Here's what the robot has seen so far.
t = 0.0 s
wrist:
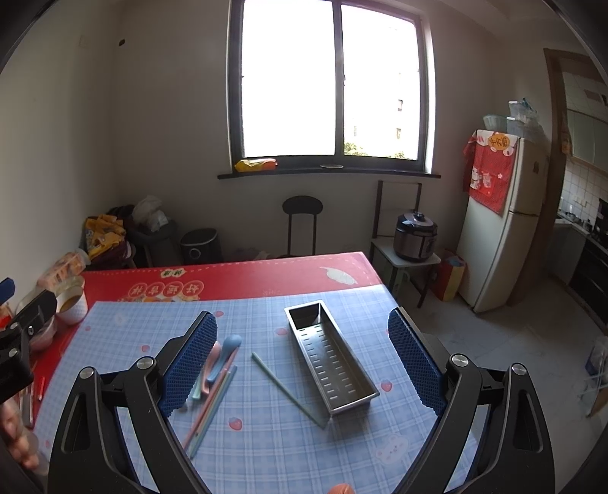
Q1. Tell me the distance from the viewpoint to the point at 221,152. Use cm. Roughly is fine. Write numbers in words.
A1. One hundred twenty-five centimetres

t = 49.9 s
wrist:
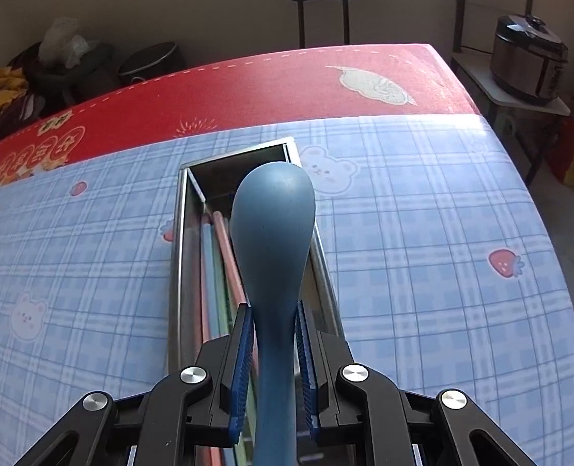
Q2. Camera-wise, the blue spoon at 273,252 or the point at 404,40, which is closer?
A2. The blue spoon at 273,252

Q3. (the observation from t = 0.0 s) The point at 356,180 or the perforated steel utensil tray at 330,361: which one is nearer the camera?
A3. The perforated steel utensil tray at 330,361

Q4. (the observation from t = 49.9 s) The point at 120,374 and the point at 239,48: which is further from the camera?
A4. The point at 239,48

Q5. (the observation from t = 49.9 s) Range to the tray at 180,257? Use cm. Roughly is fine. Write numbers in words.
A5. Twenty centimetres

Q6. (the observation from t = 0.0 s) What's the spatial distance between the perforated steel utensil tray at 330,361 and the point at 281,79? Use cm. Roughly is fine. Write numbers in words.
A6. One hundred fifty-four centimetres

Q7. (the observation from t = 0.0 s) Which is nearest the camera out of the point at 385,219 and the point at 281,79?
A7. The point at 281,79

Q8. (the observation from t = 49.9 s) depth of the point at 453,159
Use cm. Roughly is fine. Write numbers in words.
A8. Twenty-six centimetres

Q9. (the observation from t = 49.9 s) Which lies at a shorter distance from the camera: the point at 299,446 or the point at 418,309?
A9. The point at 299,446

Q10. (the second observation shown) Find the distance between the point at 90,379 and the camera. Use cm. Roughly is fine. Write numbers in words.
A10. Nineteen centimetres

